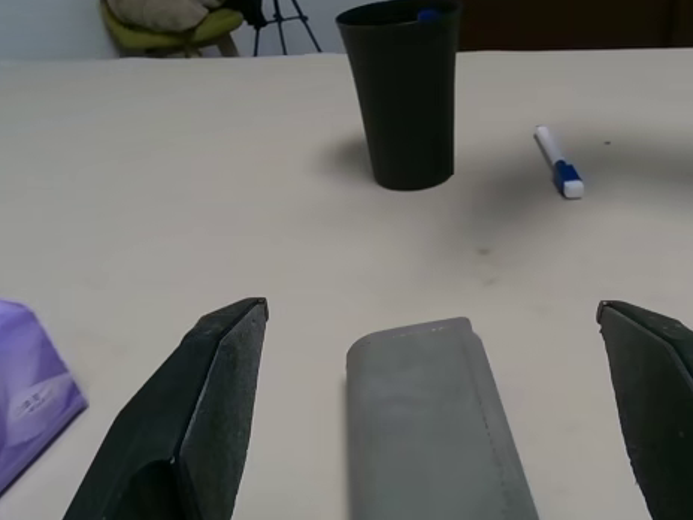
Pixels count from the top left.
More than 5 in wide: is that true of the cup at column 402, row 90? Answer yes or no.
No.
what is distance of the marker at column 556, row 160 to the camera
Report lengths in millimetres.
I'd say 410 mm.
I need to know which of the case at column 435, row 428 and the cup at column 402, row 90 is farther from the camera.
Farther: the cup
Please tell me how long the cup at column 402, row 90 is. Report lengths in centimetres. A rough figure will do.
Maybe 13 cm.
